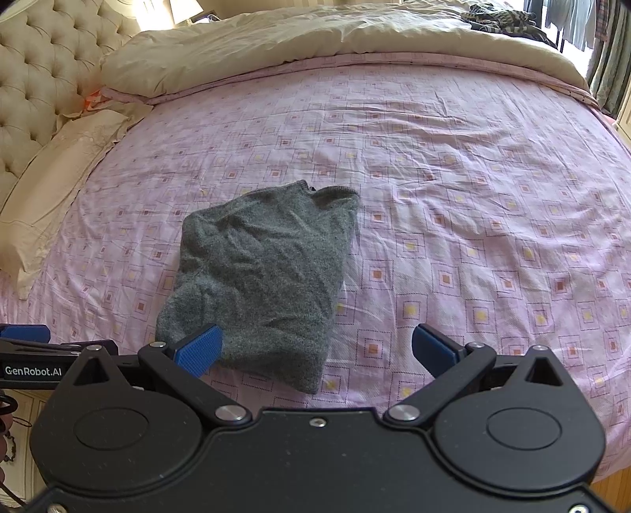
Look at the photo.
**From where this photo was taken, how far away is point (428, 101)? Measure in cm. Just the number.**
53.8

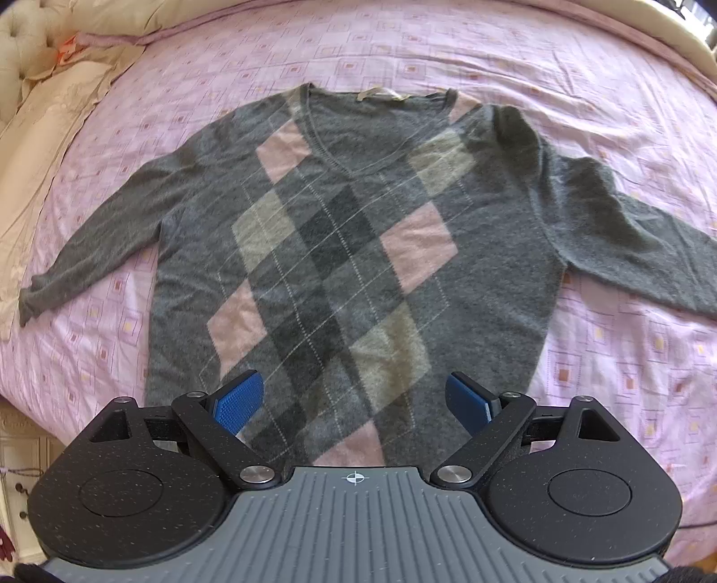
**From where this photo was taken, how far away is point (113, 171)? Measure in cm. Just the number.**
40.2

